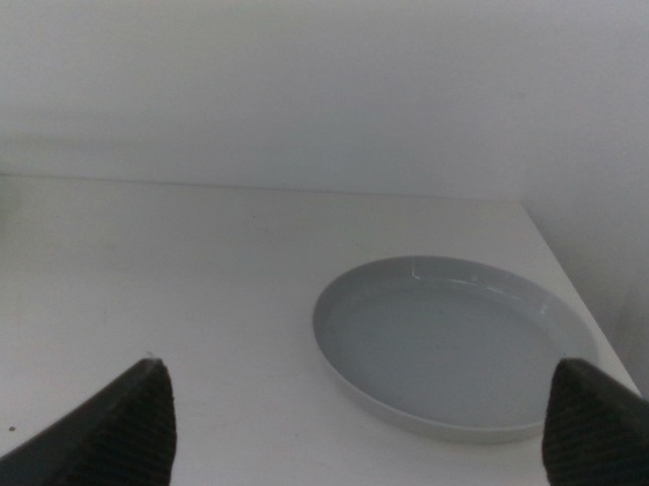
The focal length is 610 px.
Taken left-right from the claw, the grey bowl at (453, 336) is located 3.1 inches to the right.
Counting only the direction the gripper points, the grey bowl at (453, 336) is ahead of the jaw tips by 10.8 inches.
